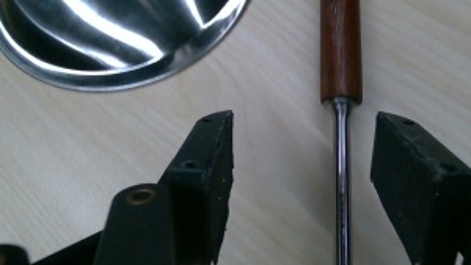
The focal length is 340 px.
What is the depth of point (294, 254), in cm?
14.0
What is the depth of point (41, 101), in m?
0.165
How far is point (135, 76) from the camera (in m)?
0.163
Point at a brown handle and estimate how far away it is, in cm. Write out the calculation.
Location: (339, 5)
Edges: (322, 13), (358, 13)
Size in pixels = 358 − 322 = 36 px
Real size ≈ 1.6 cm
Distance from the camera = focal length × real size ÷ size in pixels = 340 × 1.6 ÷ 36 = 15.1 cm
